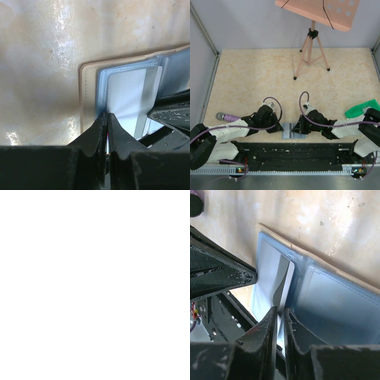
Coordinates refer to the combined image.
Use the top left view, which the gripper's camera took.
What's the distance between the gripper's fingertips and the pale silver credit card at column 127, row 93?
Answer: Roughly 29 millimetres.
